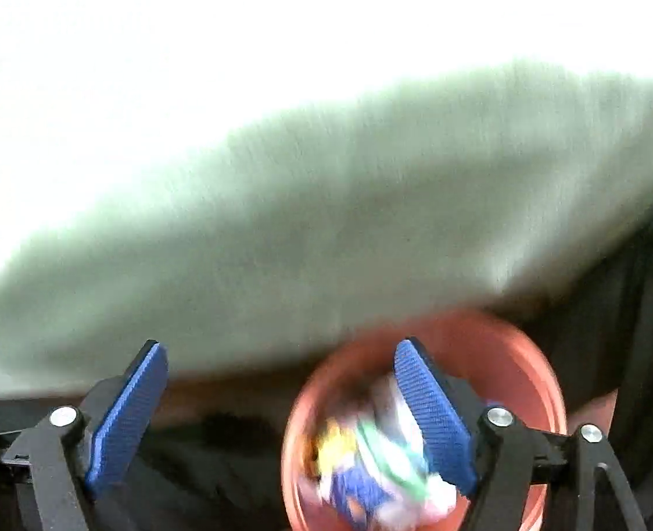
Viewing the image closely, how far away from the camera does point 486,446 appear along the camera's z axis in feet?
0.224

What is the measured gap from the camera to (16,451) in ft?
0.159

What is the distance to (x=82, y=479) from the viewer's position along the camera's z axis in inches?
1.96

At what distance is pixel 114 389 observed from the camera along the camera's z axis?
7.8 cm

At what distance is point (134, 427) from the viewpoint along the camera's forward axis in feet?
0.266

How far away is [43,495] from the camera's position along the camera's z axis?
0.038 m
